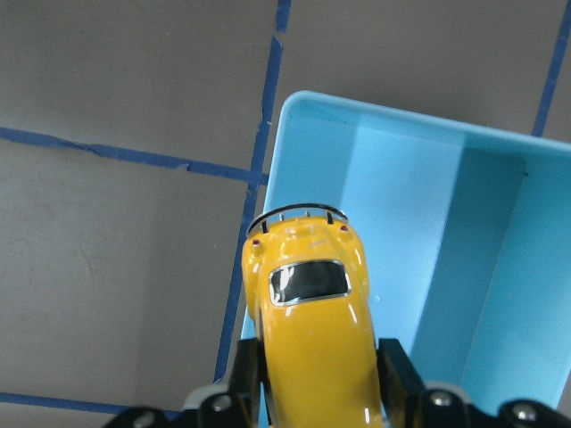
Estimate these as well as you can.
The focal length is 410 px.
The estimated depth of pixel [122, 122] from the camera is 33 centimetres.
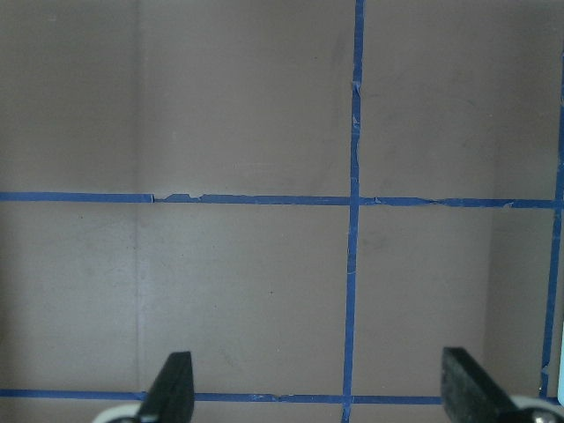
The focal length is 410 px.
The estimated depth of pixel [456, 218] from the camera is 48 centimetres.
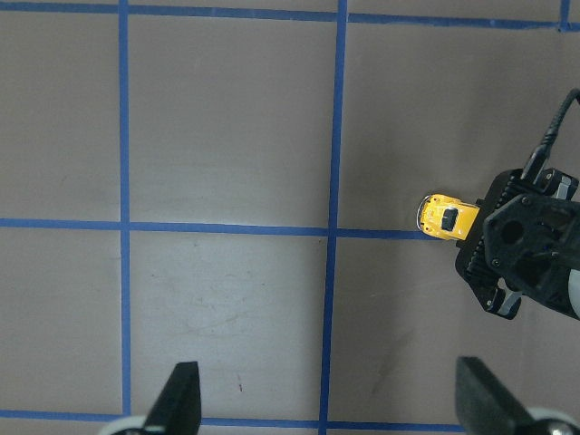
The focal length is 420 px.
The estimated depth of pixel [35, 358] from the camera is 51 centimetres.
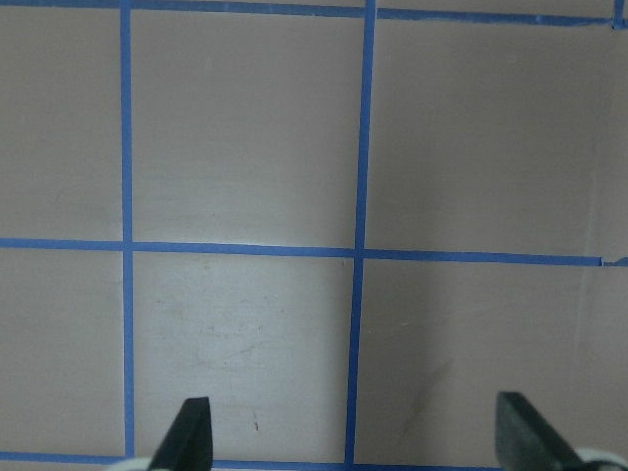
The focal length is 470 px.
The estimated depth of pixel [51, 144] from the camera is 48 centimetres.
